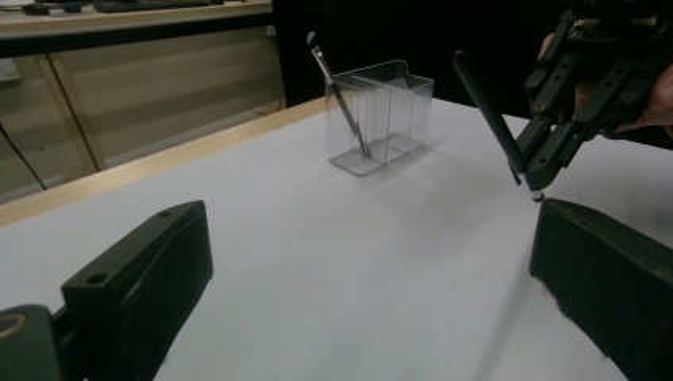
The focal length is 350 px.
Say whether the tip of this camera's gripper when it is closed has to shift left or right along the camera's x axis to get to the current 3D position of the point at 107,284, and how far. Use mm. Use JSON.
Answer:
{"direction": "left", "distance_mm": 47}

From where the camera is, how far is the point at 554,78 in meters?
0.220

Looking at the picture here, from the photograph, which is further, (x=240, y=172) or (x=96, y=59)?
(x=96, y=59)

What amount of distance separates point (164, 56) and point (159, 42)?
53 millimetres

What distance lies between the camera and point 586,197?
34.9 cm

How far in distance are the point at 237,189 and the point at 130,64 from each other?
1.230 metres

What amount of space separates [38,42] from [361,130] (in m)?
0.883

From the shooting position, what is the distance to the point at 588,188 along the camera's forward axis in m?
0.364

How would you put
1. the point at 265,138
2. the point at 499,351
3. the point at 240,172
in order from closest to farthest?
the point at 499,351 → the point at 240,172 → the point at 265,138

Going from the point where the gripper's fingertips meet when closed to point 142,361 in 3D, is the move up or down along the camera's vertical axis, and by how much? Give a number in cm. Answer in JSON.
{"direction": "down", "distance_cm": 2.4}

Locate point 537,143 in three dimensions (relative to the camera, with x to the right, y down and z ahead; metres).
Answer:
(0.123, -0.029, 0.210)

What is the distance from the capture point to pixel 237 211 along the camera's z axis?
1.096ft

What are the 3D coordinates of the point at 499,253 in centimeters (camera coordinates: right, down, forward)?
(13.4, 5.1, 28.4)

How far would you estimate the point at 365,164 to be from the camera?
0.384 metres

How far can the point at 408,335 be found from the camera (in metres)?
0.220

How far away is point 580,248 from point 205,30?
1237 millimetres

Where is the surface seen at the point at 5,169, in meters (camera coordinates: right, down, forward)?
(-1.082, -0.073, 1.117)

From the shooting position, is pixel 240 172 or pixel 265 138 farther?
pixel 265 138

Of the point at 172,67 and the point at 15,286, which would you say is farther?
the point at 172,67

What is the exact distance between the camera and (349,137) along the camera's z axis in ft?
1.233

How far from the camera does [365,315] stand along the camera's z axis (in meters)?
0.234

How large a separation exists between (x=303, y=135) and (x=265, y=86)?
4.591 feet

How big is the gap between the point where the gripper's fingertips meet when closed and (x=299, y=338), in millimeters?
141

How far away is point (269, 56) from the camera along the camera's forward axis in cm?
172.4

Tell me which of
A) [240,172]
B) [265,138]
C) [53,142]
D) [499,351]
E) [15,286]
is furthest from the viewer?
[53,142]

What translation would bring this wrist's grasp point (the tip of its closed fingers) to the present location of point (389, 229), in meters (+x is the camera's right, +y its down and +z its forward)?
(0.038, 0.027, 0.198)

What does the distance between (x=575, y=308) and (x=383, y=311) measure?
6.59 inches
